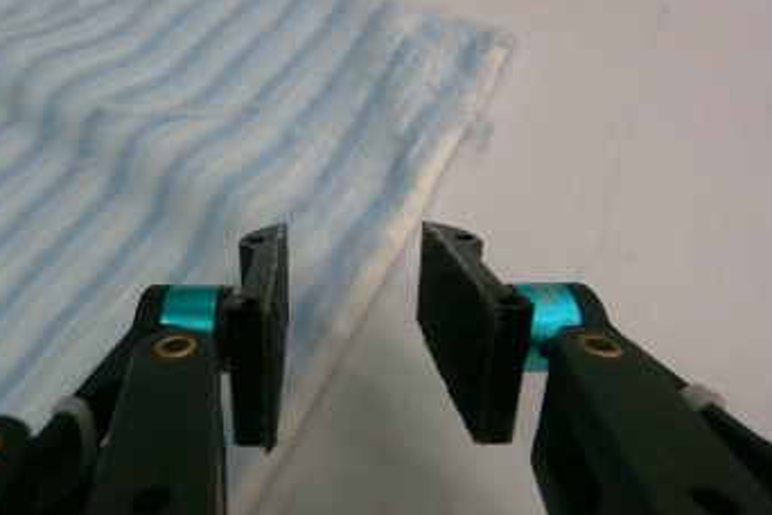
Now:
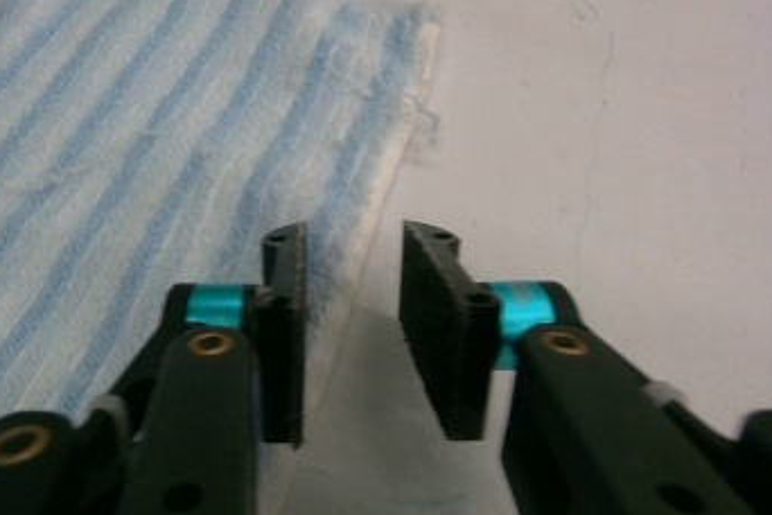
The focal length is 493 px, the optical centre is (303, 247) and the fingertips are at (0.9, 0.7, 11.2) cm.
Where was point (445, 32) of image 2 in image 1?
[512, 55]
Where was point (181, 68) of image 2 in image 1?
[286, 57]
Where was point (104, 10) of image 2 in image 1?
[232, 3]
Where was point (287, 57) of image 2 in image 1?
[373, 54]
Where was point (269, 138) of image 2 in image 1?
[347, 125]
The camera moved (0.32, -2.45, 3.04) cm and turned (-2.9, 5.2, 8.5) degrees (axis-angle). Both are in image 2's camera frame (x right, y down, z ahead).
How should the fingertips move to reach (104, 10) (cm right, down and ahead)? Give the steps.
Same point in image 1: (232, 3)
Lens distortion: small
Without the rotation = (232, 3) rotated by (2.9, -5.2, -8.5) degrees = (144, -17)
Parallax in x = 144 - 104 = 40 px
Pixels from centre = 144 - 303 = -159 px
Depth = (focal length · move right - pixels from centre · move ahead) / parallax = (493 · 0.32 - (-159) · 3.04) / 40 = (157.76 - (-483.36)) / 40 = 641.12 / 40 = 16.0 cm
Right of the camera = (x - centre x) · depth / focal length = (104 - 303) · 16.0 / 493 = -6.5 cm
Down from the camera = (y - centre y) · depth / focal length = (10 - 247) · 16.0 / 493 = -7.7 cm
Offset = (right, down, depth) - fingertips = (-6.5, -7.7, 16.0) - (0.9, 0.7, 11.2) = (-7.4, -8.4, 4.8) cm
Between the fingers? no
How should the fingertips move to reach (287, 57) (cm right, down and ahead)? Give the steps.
Same point in image 1: (373, 54)
Lens distortion: small
Without the rotation = (373, 54) rotated by (2.9, -5.2, -8.5) degrees = (297, 21)
Parallax in y = 21 - 57 = -36 px
Pixels from centre = 21 - 247 = -226 px
Depth = (focal length · move down - pixels from centre · move ahead) / parallax = (493 · (-2.45) - (-226) · 3.04) / (-36) = (-1207.85 - (-687.04)) / (-36) = -520.81 / (-36) = 14.5 cm
Right of the camera = (x - centre x) · depth / focal length = (287 - 303) · 14.5 / 493 = -0.5 cm
Down from the camera = (y - centre y) · depth / focal length = (57 - 247) · 14.5 / 493 = -5.6 cm
Offset = (right, down, depth) - fingertips = (-0.5, -5.6, 14.5) - (0.9, 0.7, 11.2) = (-1.4, -6.3, 3.3) cm
Between the fingers? no
